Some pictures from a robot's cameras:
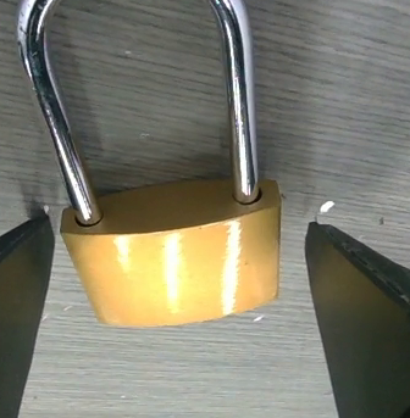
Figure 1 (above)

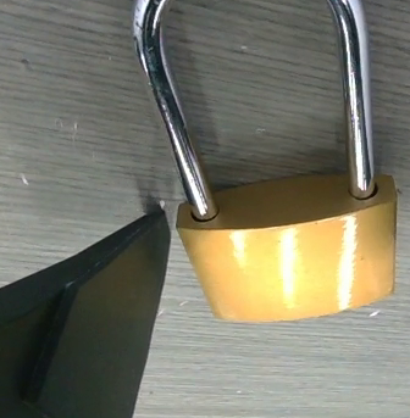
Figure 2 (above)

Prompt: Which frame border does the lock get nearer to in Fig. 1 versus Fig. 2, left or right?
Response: Left

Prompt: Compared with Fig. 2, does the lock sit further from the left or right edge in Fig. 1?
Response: Right

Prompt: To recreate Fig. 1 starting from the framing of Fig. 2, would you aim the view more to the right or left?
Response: Right

